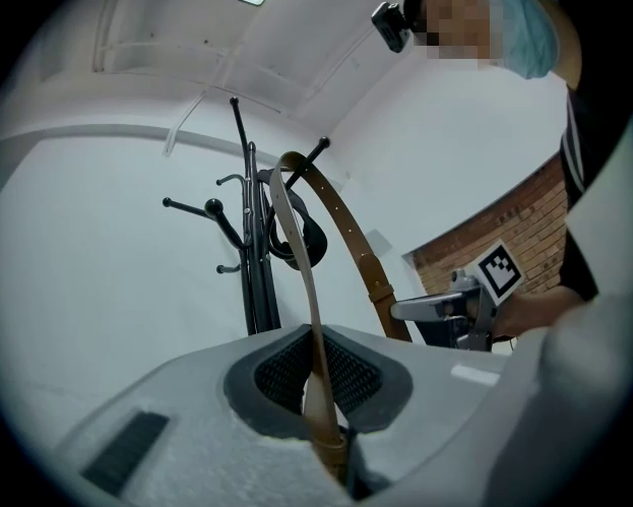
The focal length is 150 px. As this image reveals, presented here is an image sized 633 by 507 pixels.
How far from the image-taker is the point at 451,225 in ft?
2.728

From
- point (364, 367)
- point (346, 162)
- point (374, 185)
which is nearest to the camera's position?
point (364, 367)

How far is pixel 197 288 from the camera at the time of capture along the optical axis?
0.400 m

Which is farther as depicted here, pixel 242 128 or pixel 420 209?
pixel 420 209

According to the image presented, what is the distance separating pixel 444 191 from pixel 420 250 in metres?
0.478

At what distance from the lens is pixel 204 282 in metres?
0.421

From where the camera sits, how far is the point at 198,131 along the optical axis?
0.576 metres

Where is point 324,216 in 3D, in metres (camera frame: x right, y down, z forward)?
(0.053, -0.238, 0.977)

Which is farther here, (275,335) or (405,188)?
(405,188)

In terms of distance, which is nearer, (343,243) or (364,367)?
(364,367)

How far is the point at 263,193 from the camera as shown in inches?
13.20

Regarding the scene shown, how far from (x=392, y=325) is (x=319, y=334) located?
0.173 meters

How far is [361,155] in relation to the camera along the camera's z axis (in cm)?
137.1

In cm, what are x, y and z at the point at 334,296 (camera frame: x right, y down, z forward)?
(8.9, 20.8, 72.8)

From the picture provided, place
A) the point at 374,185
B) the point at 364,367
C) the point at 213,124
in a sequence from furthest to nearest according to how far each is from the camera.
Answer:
1. the point at 374,185
2. the point at 213,124
3. the point at 364,367

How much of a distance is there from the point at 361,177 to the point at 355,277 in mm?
1022

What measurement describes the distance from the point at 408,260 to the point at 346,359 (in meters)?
1.236

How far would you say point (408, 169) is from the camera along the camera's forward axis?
1039 millimetres

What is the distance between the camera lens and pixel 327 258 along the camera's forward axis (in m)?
0.819

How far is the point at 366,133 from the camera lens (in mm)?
1337

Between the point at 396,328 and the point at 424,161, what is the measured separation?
1331mm

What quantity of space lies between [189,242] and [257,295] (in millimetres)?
407

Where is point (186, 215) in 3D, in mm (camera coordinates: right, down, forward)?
(-484, -139, 459)
